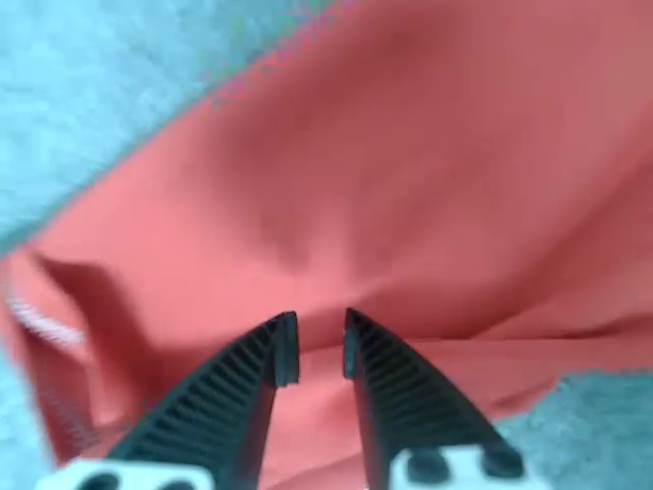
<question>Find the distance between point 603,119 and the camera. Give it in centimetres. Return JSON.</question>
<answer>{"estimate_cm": 12.7}</answer>
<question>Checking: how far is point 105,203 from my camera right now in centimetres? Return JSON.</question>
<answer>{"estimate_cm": 14.4}</answer>
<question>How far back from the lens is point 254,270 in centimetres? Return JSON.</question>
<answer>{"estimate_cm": 14.7}</answer>
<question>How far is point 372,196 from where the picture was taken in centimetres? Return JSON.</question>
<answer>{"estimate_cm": 13.8}</answer>
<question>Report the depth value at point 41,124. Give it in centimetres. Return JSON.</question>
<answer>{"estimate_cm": 14.1}</answer>
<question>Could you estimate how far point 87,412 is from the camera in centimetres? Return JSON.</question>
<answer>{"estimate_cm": 15.9}</answer>
